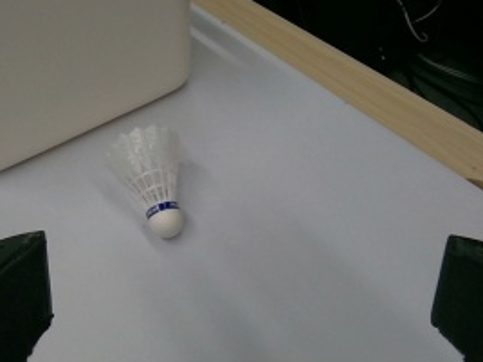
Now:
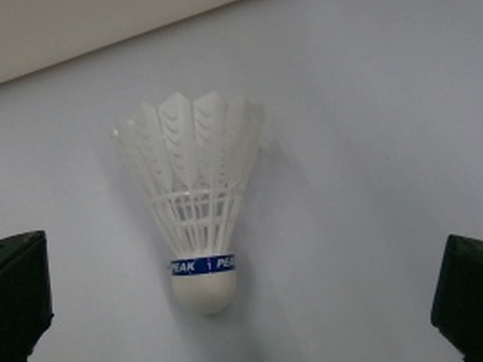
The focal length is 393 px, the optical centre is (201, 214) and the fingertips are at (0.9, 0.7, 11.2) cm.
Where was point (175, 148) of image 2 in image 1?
[139, 152]
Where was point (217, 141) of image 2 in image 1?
[158, 146]
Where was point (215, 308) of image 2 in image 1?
[172, 234]
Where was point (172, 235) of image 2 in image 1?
[144, 198]
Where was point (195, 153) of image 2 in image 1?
[149, 153]
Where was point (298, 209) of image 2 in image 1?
[209, 187]
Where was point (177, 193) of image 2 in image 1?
[144, 173]
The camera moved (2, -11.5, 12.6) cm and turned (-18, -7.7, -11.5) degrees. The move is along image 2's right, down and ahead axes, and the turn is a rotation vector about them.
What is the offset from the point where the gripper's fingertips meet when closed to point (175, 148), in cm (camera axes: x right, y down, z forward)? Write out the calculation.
In image 1: (139, 152)
Lens distortion: small
Corrected for the turn = (139, 152) rotated by (18, 7.7, 11.5) degrees = (217, 9)
Disparity in y = 9 - 148 = -139 px
Pixels from centre = 9 - 214 = -205 px
Depth = (focal length * move down - pixels from centre * move ahead) / disparity = (393 * (-11.5) - (-205) * 12.6) / (-139) = (-4519.5 - (-2583)) / (-139) = -1936.5 / (-139) = 13.9 cm
Right of the camera = (x - centre x) * depth / focal length = (175 - 201) * 13.9 / 393 = -0.9 cm
Down from the camera = (y - centre y) * depth / focal length = (148 - 214) * 13.9 / 393 = -2.3 cm
Offset = (right, down, depth) - fingertips = (-0.9, -2.3, 13.9) - (0.9, 0.7, 11.2) = (-1.8, -3.0, 2.7) cm
Would closing now pinch that exact spot? no
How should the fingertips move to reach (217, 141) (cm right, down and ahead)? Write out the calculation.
In image 1: (158, 146)
Lens distortion: small
Corrected for the turn = (158, 146) rotated by (18, 7.7, 11.5) degrees = (239, 5)
Disparity in y = 5 - 141 = -136 px
Pixels from centre = 5 - 214 = -209 px
Depth = (focal length * move down - pixels from centre * move ahead) / disparity = (393 * (-11.5) - (-209) * 12.6) / (-136) = (-4519.5 - (-2633.4)) / (-136) = -1886.1 / (-136) = 13.9 cm
Right of the camera = (x - centre x) * depth / focal length = (217 - 201) * 13.9 / 393 = 0.6 cm
Down from the camera = (y - centre y) * depth / focal length = (141 - 214) * 13.9 / 393 = -2.6 cm
Offset = (right, down, depth) - fingertips = (0.6, -2.6, 13.9) - (0.9, 0.7, 11.2) = (-0.3, -3.3, 2.7) cm
Would closing now pinch that exact spot? no
